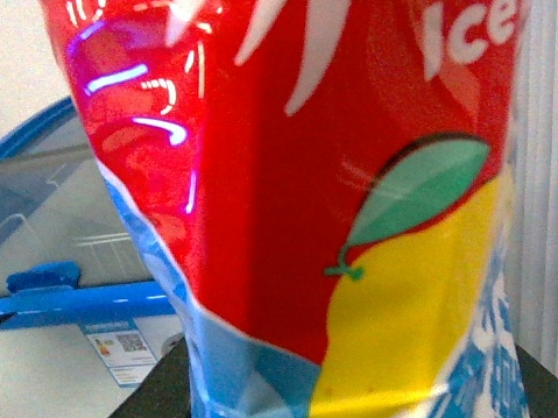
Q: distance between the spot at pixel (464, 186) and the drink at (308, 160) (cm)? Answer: About 2.2 centimeters
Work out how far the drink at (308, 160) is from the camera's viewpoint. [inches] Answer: About 2.2 inches
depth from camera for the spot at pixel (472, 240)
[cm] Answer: About 6.3 centimeters
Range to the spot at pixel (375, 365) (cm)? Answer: About 6.4 centimeters
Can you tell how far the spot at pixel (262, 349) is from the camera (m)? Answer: About 0.063 meters
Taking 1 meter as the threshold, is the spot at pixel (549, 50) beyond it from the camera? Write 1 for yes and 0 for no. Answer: 0
